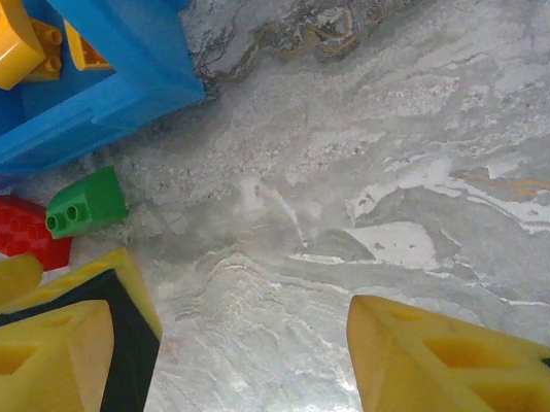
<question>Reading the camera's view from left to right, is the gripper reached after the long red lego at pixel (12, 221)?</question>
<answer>yes</answer>
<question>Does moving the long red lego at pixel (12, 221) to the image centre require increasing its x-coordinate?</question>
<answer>yes</answer>
